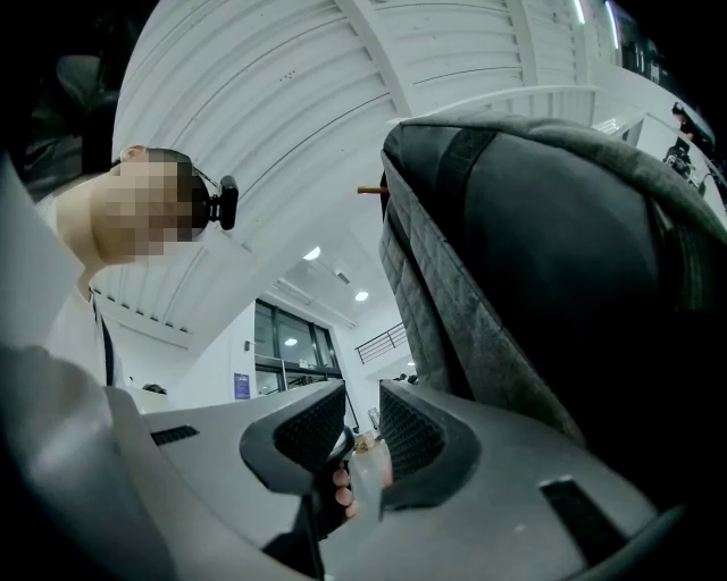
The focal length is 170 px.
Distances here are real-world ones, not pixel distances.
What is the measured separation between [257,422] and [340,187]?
5.328ft

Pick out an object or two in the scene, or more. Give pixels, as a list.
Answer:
- backpack (545, 261)

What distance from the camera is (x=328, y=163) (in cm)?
118.7

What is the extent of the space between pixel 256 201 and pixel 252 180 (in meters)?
0.164

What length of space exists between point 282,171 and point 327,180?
0.372 meters

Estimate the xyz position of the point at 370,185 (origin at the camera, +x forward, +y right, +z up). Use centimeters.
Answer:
(145.9, 5.3, 95.7)

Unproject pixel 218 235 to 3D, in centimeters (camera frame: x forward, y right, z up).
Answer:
(119.8, -127.7, 46.2)

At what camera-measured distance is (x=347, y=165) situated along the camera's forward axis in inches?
49.09

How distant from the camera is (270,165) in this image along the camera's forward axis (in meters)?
1.029

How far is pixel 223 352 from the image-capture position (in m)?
2.546

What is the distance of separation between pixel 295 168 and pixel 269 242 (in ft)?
2.250

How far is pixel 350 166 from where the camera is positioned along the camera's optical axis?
1.266m

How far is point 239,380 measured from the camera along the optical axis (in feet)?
8.341

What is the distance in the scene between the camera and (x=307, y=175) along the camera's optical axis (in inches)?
46.54

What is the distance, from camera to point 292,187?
1202mm
